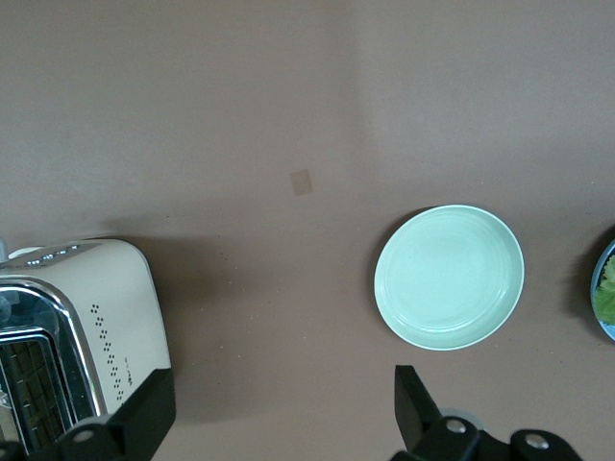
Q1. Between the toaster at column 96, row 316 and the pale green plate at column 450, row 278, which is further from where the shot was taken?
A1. That would be the pale green plate.

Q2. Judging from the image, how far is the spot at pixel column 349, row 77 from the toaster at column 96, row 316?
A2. Close to 37.9 centimetres.

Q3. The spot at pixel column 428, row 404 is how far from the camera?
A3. It's about 11.7 centimetres away.

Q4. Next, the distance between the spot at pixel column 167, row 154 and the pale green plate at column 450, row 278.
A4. The distance is about 40.1 centimetres.

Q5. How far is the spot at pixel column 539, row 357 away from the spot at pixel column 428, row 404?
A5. Looks like 52.8 centimetres.

